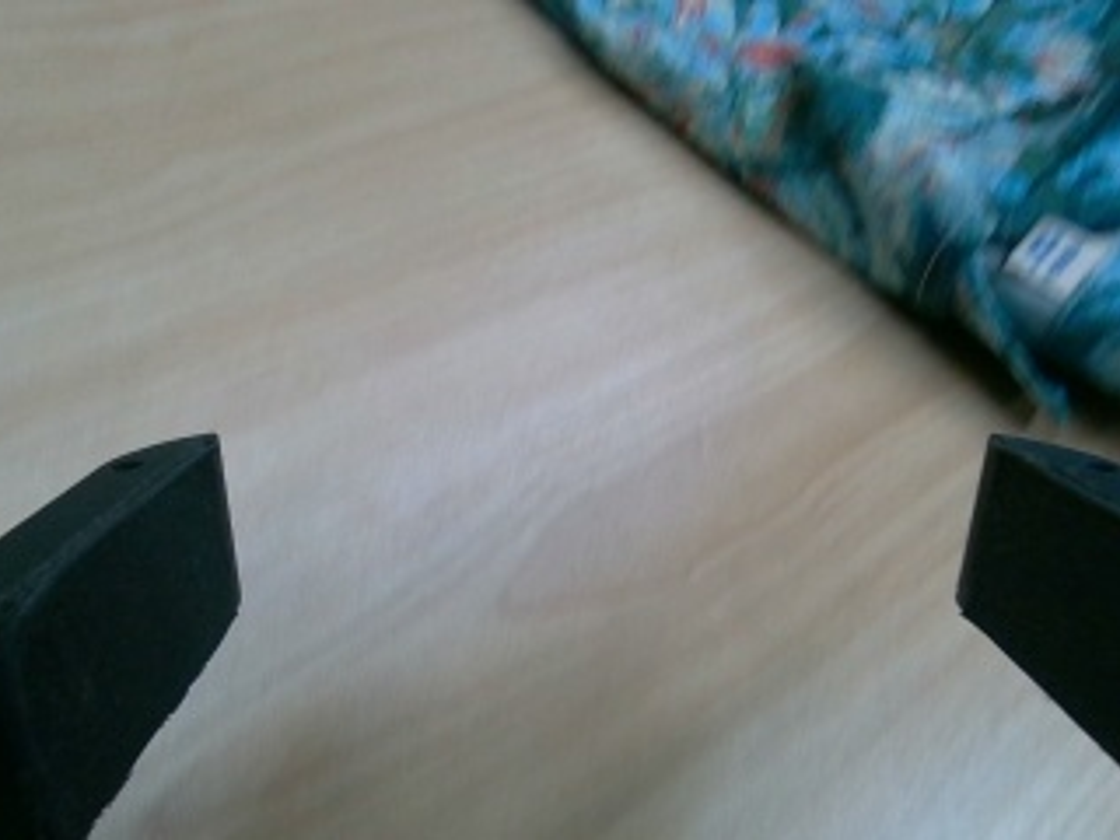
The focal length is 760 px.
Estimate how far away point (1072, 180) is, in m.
0.177
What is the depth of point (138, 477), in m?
0.076
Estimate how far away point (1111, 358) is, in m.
0.158
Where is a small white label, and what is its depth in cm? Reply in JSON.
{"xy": [1058, 253], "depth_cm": 16.4}
